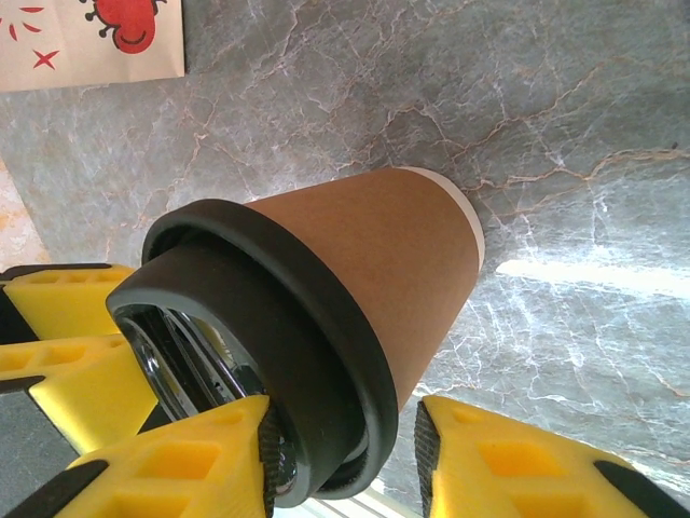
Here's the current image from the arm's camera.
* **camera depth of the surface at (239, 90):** 0.21 m
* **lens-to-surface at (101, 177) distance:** 0.36 m
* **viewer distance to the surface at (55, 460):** 0.11 m
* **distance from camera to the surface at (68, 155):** 0.38 m
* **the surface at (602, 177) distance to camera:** 0.13 m
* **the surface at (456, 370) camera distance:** 0.19 m
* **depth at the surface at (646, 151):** 0.12 m
